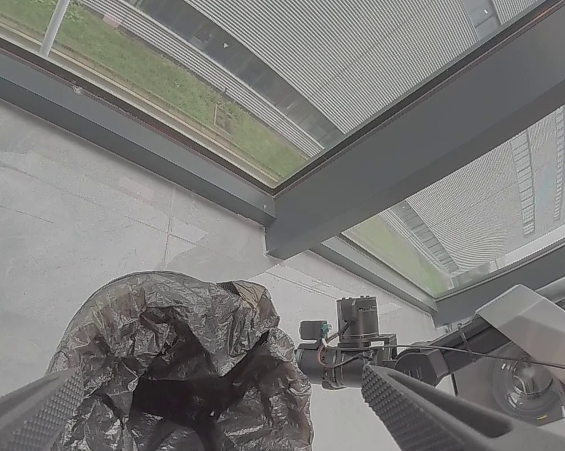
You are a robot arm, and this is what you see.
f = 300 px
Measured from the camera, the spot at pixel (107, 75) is 45 cm away.
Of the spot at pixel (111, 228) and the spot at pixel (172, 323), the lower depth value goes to the spot at pixel (172, 323).
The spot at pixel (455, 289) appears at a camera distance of 164 cm.
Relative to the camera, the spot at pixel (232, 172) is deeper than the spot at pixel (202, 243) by 11 cm.
